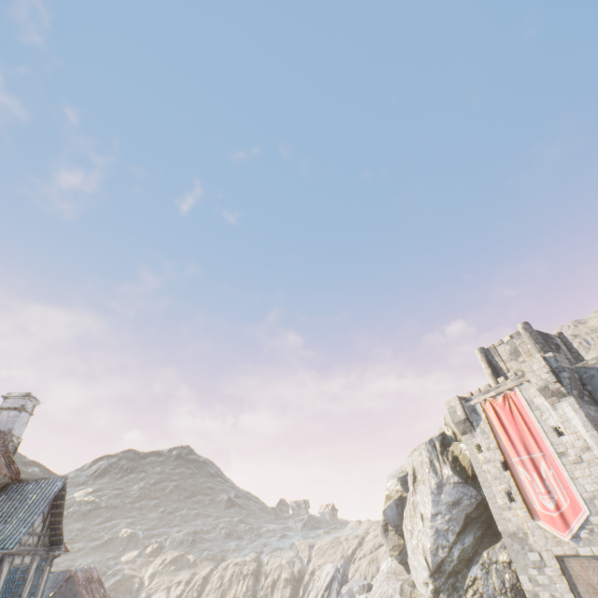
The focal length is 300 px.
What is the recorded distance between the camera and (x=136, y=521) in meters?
79.3

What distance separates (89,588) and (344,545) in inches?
2051

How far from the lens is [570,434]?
19125 millimetres

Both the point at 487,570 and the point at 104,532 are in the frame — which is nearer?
the point at 487,570

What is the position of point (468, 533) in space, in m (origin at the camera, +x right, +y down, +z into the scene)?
(13.70, 18.99, 24.16)

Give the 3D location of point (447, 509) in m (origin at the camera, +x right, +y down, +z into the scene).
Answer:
(12.65, 18.00, 25.55)

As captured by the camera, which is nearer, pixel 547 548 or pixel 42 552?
pixel 42 552

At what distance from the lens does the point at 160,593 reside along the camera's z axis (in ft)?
166

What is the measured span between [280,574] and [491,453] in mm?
50667

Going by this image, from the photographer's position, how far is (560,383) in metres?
19.8

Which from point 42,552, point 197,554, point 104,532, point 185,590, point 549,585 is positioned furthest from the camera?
point 104,532

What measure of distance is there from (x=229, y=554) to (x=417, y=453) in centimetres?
5778

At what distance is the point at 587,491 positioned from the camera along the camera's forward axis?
704 inches

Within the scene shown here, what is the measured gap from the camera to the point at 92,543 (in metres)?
66.9

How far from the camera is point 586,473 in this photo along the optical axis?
1808cm

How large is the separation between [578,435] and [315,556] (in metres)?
59.3

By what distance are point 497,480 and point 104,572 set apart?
71.9 metres

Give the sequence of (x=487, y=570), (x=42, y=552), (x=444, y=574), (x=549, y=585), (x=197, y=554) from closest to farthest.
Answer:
(x=42, y=552), (x=549, y=585), (x=487, y=570), (x=444, y=574), (x=197, y=554)

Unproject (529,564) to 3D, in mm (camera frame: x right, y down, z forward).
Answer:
(15093, 17420, 19594)

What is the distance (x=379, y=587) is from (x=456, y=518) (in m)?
15.7

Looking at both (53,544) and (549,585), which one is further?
(549,585)

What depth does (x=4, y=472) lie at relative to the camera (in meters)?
14.3

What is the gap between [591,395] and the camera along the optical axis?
68.1 feet
